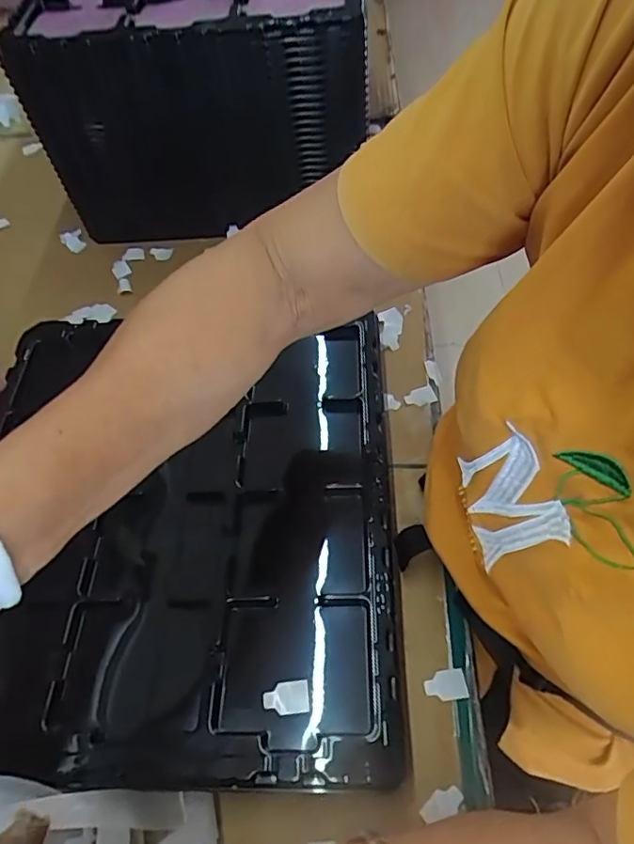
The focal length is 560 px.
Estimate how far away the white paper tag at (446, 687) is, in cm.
37.0
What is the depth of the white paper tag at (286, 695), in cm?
34.4
